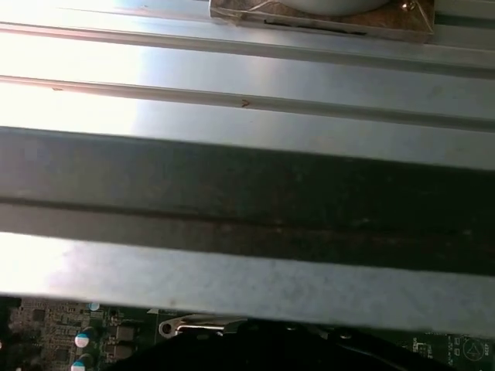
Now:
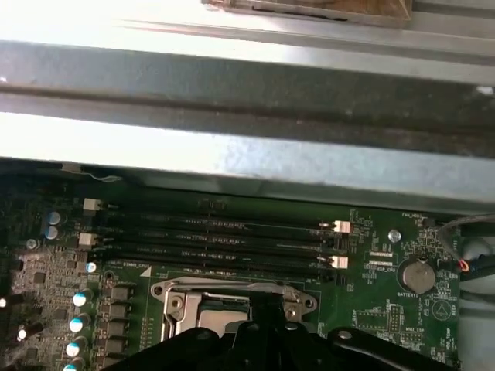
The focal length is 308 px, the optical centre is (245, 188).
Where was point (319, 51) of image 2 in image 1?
[335, 67]
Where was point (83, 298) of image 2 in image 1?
[86, 339]
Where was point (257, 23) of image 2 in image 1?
[270, 37]
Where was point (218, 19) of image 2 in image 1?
[228, 33]
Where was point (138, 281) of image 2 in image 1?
[144, 319]
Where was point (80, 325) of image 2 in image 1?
[82, 368]
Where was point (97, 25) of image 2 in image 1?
[101, 40]
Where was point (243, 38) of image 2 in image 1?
[255, 53]
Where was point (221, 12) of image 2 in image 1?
[230, 26]
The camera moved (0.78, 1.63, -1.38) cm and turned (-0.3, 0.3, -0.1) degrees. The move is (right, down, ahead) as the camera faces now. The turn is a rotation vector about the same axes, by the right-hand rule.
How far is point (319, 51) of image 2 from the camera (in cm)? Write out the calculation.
Same point in image 1: (335, 67)
Lens distortion: small
With the camera's turn undone = (335, 67) rotated by (0.3, -0.3, 0.1) degrees = (334, 65)
Disparity in x = 334 - 319 = 15 px
Pixels from centre = 334 - 245 = 89 px
Depth = (focal length · move right - pixels from centre · move ahead) / disparity = (308 · 0.78 - 89 · (-1.38)) / 15 = (240.24 - (-122.82)) / 15 = 363.06 / 15 = 24.2 cm
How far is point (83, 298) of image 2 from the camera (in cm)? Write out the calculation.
Same point in image 1: (86, 339)
Lens distortion: small
With the camera's turn undone = (86, 339) rotated by (0.3, -0.3, 0.1) degrees = (84, 337)
Disparity in y = 337 - 298 = 39 px
Pixels from centre = 337 - 188 = 149 px
Depth = (focal length · move down - pixels from centre · move ahead) / disparity = (308 · 1.63 - 149 · (-1.38)) / 39 = (502.04 - (-205.62)) / 39 = 707.66 / 39 = 18.1 cm
